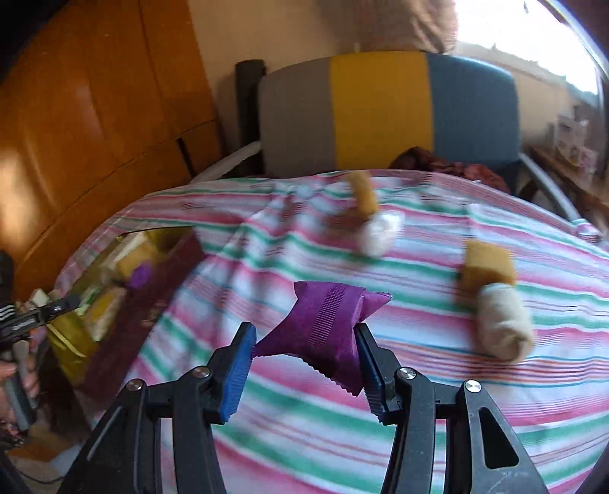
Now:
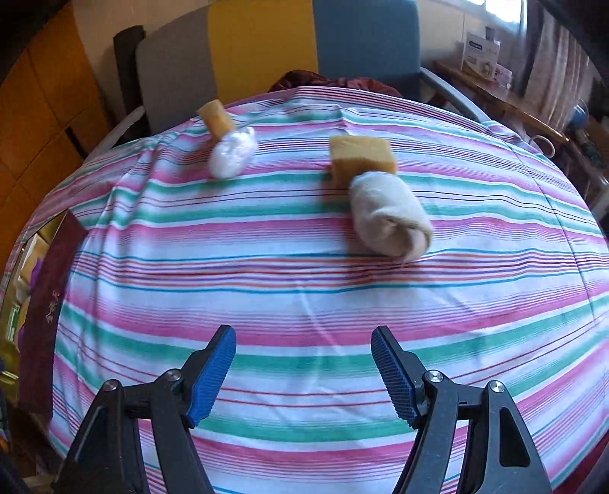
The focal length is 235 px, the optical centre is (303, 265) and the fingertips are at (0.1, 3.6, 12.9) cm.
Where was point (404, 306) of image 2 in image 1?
[500, 400]
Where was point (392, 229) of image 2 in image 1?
[510, 340]
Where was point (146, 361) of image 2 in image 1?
[275, 409]
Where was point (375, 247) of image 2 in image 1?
[492, 350]
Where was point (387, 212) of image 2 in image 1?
[510, 325]
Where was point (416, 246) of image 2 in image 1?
[521, 354]
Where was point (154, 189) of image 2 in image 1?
[294, 243]
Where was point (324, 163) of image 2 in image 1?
[456, 263]
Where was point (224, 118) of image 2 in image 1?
[371, 194]
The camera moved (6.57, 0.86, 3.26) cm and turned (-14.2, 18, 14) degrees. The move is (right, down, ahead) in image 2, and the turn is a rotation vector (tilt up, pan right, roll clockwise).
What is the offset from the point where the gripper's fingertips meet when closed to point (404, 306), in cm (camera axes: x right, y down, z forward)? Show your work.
Same point in image 1: (500, 400)
Lens distortion: too large to triangulate
Depth by eye ≈ 15.2 cm
Right of the camera ≈ 7.1 cm
Down from the camera ≈ 2.9 cm
Offset = (right, down, depth) - fingertips = (7.1, 2.9, 15.2) - (0.1, 3.6, 12.9) = (7.0, -0.7, 2.3) cm
If I closed now, would that point be between the fingertips? no
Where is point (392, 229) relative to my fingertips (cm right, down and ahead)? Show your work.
Same point in image 1: (510, 340)
Lens distortion: too large to triangulate
Depth by eye ≈ 14.6 cm
Right of the camera ≈ 5.9 cm
Down from the camera ≈ -2.4 cm
Offset = (right, down, depth) - fingertips = (5.9, -2.4, 14.6) - (0.1, 3.6, 12.9) = (5.8, -6.0, 1.7) cm
If I closed now, would that point be between the fingertips? no
